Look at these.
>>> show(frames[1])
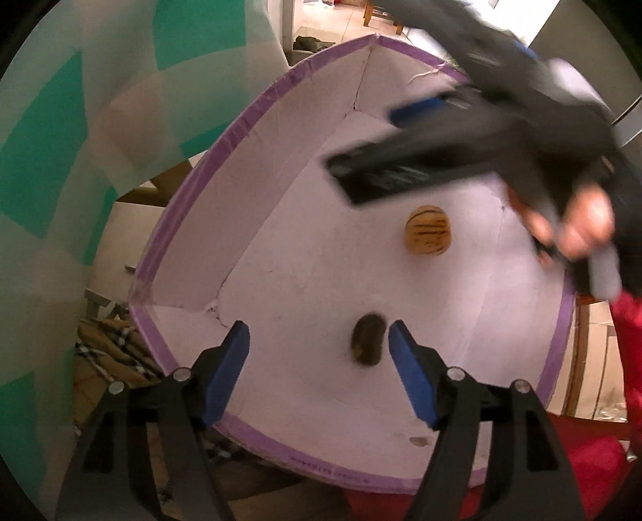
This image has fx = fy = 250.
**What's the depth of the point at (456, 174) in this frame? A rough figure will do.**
67 mm.

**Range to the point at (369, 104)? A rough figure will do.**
220 mm.

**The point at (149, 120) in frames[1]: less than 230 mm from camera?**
Yes.

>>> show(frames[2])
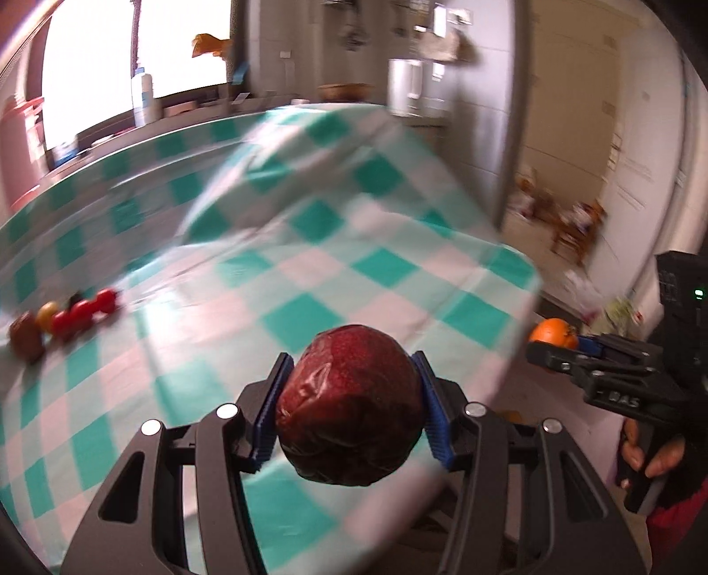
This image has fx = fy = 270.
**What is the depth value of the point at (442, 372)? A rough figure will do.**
190 mm.

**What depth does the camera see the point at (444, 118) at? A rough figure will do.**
1030 mm.

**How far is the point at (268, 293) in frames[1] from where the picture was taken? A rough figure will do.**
193 mm.

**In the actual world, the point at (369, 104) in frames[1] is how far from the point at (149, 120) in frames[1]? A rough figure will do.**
211 mm.

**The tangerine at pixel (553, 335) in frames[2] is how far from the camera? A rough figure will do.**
169 mm.

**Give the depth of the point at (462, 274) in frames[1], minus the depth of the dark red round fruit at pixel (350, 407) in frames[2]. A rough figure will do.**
142 mm.

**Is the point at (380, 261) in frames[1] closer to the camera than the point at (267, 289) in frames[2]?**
Yes.

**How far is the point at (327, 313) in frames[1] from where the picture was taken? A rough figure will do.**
194 mm.

